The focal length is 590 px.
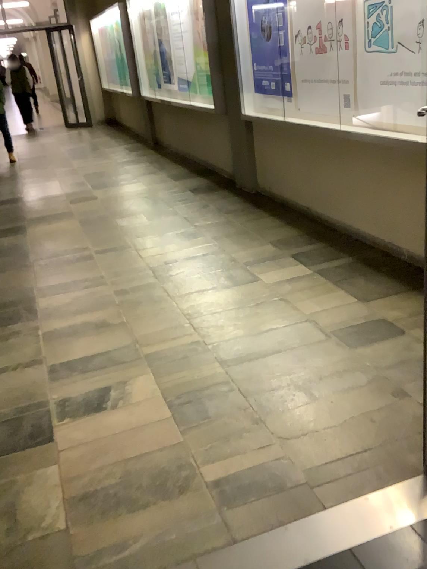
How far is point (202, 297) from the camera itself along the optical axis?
353 centimetres

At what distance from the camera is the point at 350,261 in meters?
3.88

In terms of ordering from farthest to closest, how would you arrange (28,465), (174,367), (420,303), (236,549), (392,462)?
(420,303), (174,367), (28,465), (392,462), (236,549)

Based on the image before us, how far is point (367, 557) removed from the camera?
163 cm

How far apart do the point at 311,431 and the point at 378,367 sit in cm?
53

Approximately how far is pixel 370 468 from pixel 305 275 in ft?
6.07

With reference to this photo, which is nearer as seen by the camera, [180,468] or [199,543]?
[199,543]

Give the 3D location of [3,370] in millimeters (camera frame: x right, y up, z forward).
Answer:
(-1039, -426, 2985)

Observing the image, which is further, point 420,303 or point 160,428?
point 420,303

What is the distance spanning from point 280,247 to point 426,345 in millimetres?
2267

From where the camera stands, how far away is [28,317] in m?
3.58

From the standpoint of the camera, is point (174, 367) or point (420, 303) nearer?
point (174, 367)

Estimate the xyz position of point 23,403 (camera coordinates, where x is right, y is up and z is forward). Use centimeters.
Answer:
(-84, -53, 265)

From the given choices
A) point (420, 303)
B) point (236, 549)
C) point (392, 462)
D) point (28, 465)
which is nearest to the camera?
point (236, 549)

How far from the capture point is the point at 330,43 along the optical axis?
3917 mm

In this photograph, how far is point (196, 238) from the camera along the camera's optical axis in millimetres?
4655

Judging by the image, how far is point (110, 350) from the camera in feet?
9.97

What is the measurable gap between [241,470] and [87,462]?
0.58 m

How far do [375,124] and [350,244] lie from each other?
3.02 feet

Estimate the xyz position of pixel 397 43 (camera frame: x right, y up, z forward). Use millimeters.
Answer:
(1009, 1319, 3208)

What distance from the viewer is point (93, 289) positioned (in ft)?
12.8

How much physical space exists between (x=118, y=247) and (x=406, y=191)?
224 centimetres

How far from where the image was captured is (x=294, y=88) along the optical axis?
4.54 m
